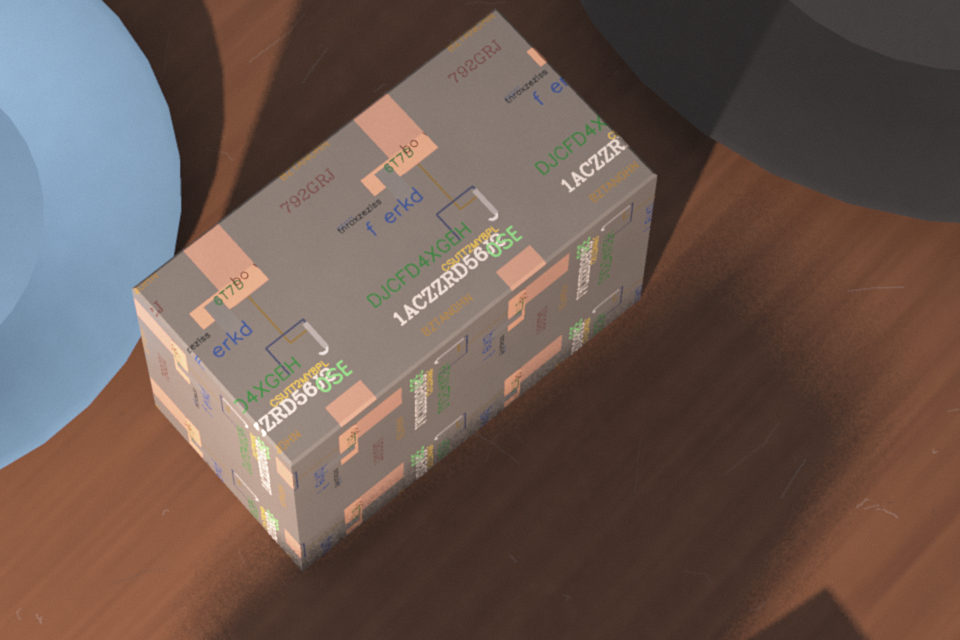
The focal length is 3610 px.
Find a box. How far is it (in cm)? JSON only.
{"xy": [397, 287], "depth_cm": 89.6}
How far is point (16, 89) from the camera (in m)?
1.000
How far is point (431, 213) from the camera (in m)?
0.903
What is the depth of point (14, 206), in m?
0.990
